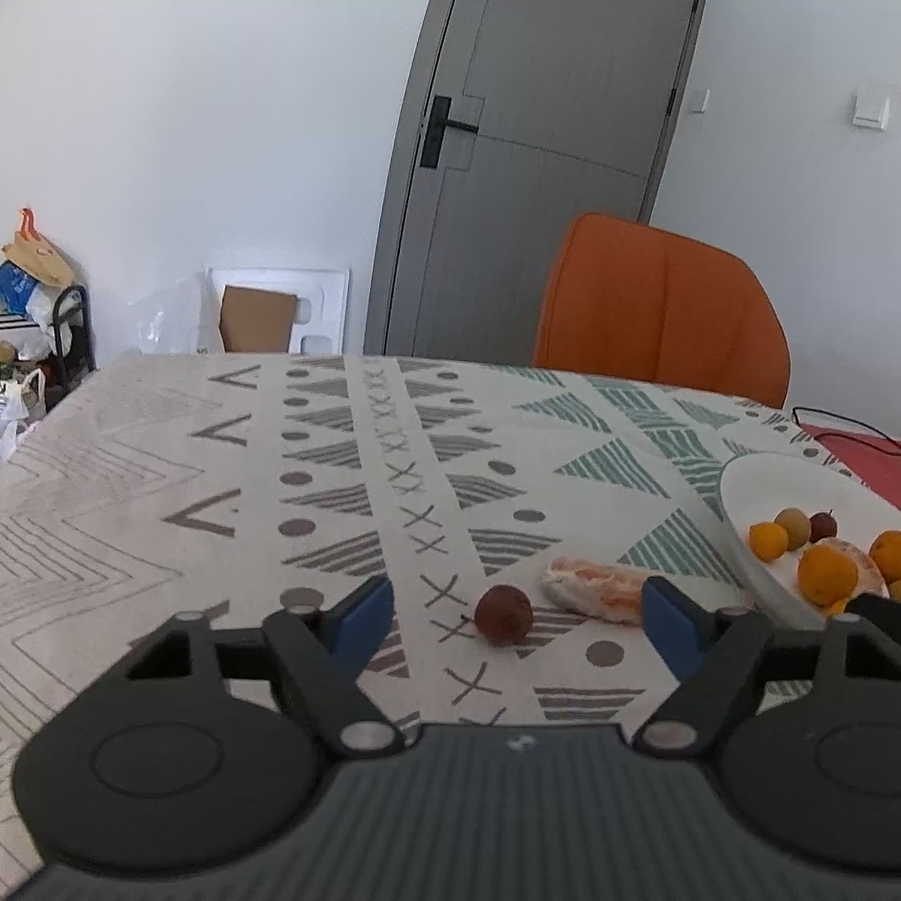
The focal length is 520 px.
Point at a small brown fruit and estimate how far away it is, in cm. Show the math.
Location: (504, 614)
Opposite edges: (483, 594), (525, 636)
Size in the image = sqrt((525 - 483)^2 + (636 - 594)^2) = 59 px
Physical size: about 2.4 cm
Depth = focal length * physical size / size in the image = 520 * 2.4 / 59 = 21.2 cm
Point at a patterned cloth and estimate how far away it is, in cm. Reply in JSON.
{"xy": [234, 489], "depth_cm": 24.3}
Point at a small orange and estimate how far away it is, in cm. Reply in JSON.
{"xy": [893, 552], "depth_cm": 27.3}
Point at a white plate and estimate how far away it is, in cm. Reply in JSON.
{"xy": [758, 483], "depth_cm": 32.5}
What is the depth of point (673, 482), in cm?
35.0
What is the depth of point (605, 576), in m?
0.232
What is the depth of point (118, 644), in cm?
14.6
